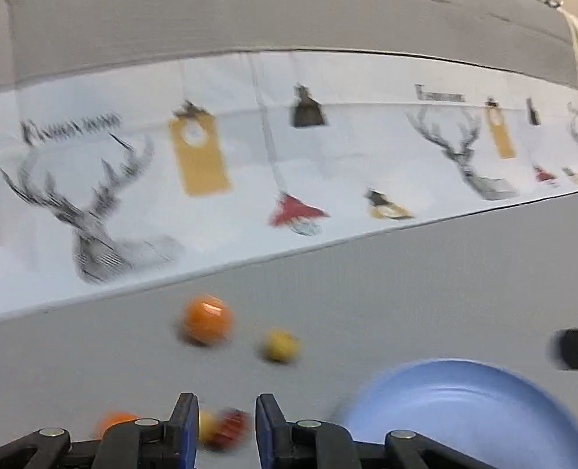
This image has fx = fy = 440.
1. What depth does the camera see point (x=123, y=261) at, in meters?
approx. 0.44 meters
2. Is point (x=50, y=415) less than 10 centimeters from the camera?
no
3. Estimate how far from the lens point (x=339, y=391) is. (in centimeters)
approx. 30 centimeters
